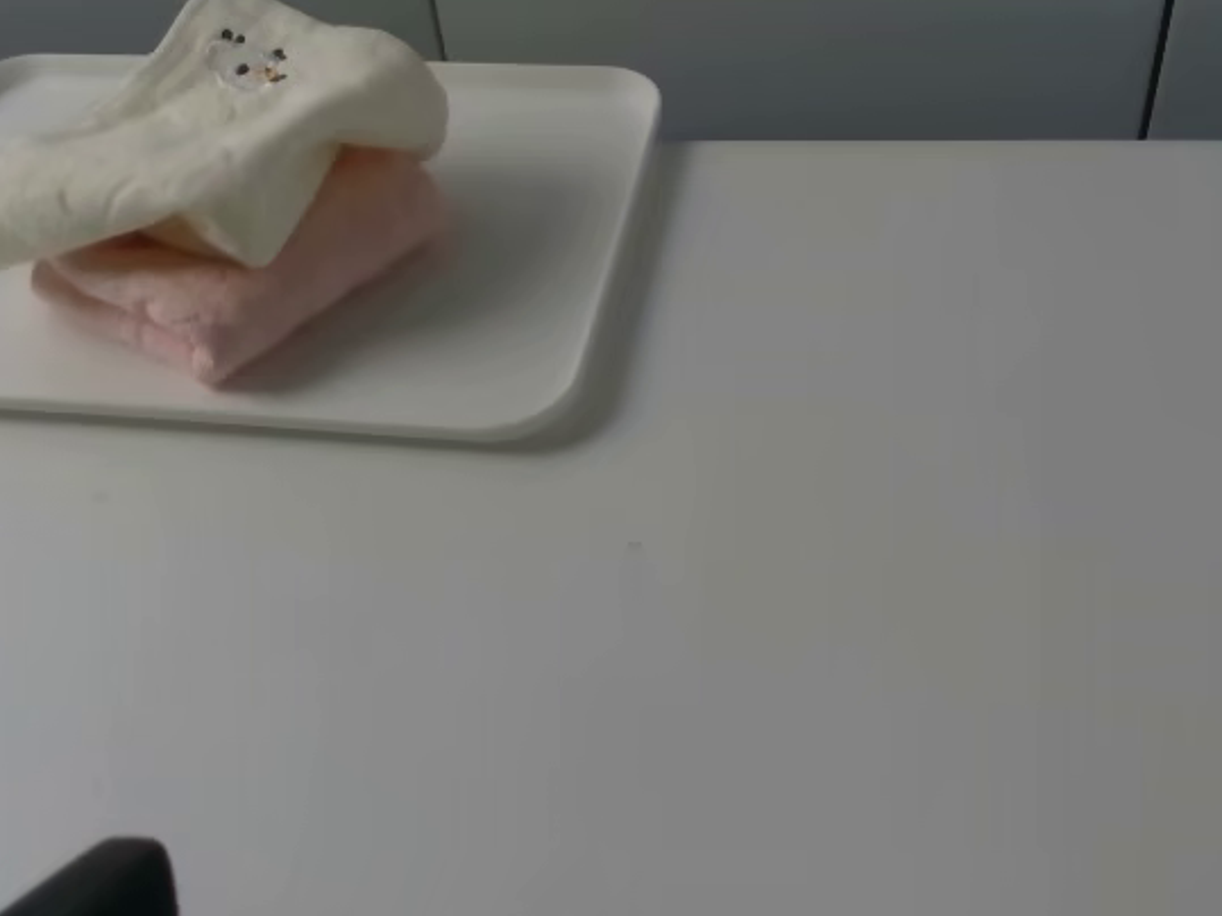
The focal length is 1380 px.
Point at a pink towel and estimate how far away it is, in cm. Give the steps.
Position in the image: (205, 314)
Edges: (101, 332), (442, 207)
Size in the image = sqrt((442 - 101)^2 + (332 - 207)^2) = 363 px
Actual size: about 14.9 cm
Distance from the camera = focal length * actual size / size in the image = 1380 * 14.9 / 363 = 56.6 cm
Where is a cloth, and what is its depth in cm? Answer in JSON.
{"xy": [211, 150], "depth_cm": 51.3}
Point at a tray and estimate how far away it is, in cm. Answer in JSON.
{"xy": [472, 352], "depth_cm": 56.6}
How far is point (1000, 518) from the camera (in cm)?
49.4
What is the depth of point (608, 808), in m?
0.42
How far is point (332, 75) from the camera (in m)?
0.54
